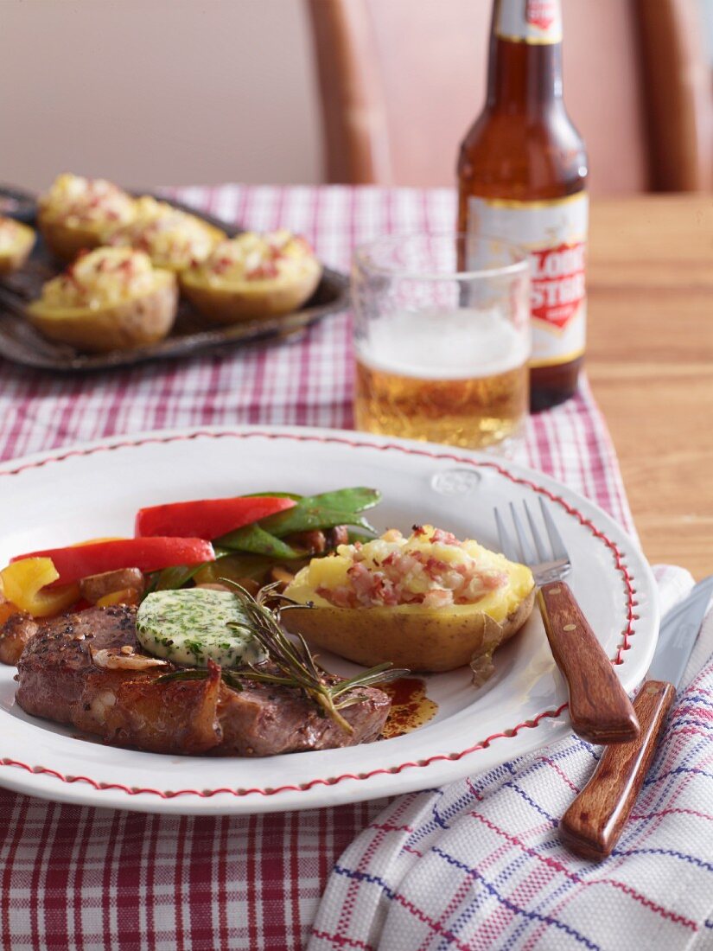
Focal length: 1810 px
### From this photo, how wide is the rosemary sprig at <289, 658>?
2.9 cm

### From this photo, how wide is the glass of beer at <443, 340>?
8.7 cm

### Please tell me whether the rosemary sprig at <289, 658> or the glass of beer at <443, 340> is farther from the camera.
Probably the glass of beer.

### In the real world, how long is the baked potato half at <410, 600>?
Around 9.3 cm long.

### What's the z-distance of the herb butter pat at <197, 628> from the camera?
Somewhere near 63.7 cm.

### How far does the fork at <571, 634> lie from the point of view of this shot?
About 64.7 cm.

